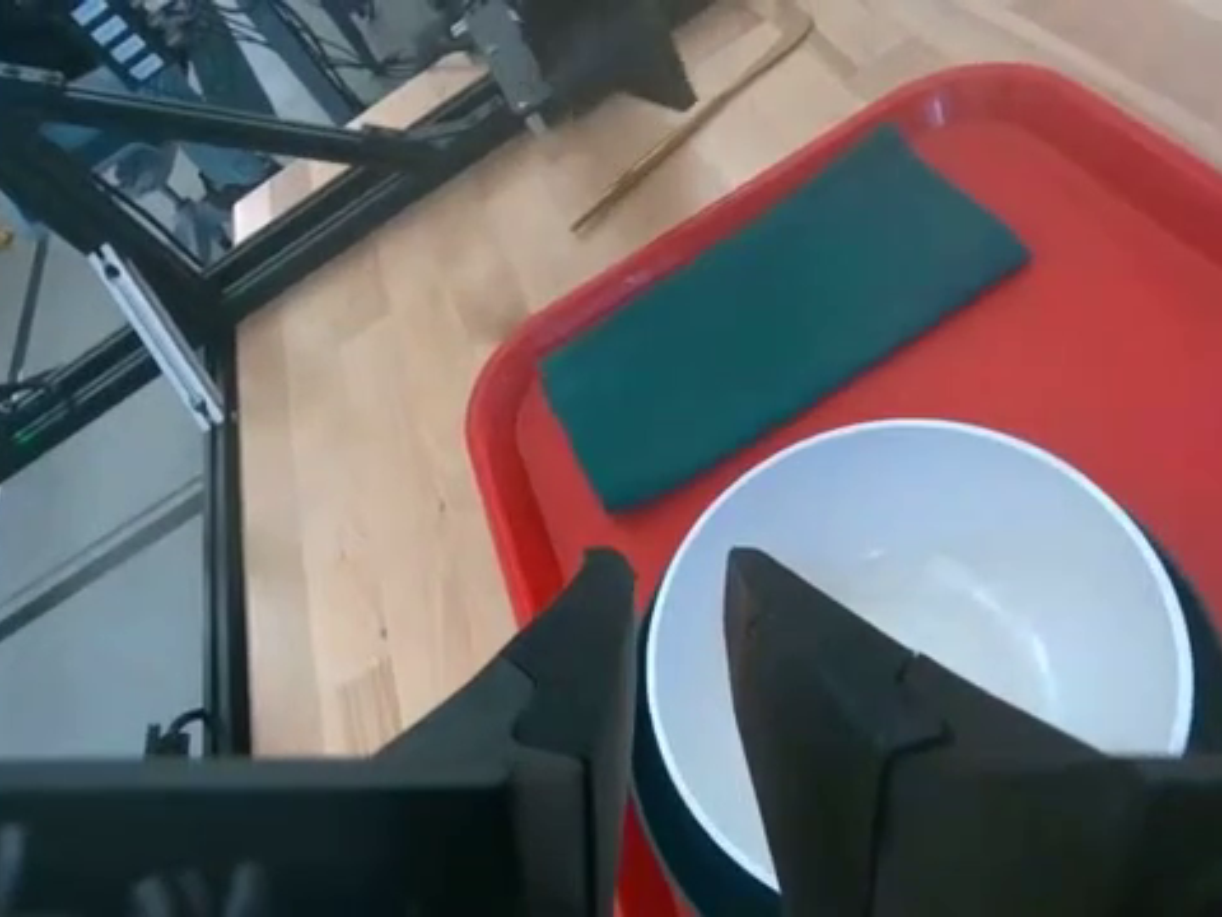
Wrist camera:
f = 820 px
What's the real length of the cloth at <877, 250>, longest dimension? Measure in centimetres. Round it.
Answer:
24 centimeters
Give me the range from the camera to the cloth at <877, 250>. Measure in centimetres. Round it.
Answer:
42 centimeters
